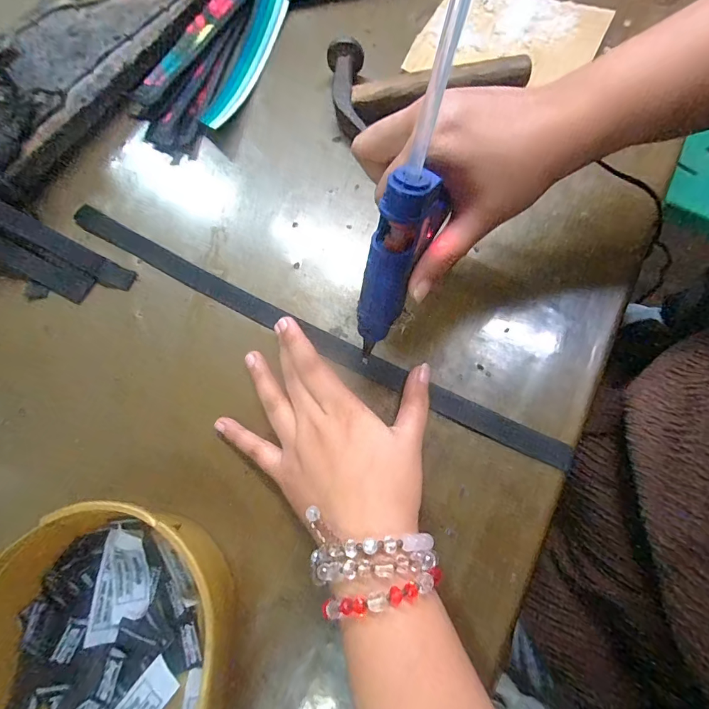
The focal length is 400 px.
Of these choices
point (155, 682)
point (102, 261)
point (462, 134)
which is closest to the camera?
point (462, 134)

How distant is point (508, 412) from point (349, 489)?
12.4 centimetres

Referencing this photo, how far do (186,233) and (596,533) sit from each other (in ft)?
1.304

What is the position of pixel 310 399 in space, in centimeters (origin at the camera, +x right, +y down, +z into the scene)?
(-2.7, 2.8, 24.8)

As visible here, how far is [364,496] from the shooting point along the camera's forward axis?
0.701ft

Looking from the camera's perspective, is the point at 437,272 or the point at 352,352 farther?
the point at 352,352

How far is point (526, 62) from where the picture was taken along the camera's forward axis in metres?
0.345

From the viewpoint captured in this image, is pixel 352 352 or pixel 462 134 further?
pixel 352 352

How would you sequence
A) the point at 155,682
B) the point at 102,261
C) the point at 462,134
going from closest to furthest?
the point at 462,134 < the point at 155,682 < the point at 102,261

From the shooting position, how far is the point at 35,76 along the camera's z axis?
14.21 inches

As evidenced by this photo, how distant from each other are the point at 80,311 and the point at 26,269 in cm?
5.8

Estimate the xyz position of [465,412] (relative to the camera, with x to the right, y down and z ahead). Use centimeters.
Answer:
(7.5, 3.9, 27.1)

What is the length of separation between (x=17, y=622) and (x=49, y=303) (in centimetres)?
22.0

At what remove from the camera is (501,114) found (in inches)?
7.90

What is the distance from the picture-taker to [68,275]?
0.319 metres

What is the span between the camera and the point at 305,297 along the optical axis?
0.306 meters

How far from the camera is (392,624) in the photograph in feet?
0.616

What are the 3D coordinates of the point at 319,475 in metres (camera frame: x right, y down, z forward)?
(-0.020, 0.069, 0.229)

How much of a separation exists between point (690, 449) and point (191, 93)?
482 mm

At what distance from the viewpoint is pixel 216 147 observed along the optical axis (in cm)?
36.6

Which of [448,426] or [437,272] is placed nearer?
[437,272]

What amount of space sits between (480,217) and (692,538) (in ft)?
0.680

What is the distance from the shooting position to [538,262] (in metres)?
0.321
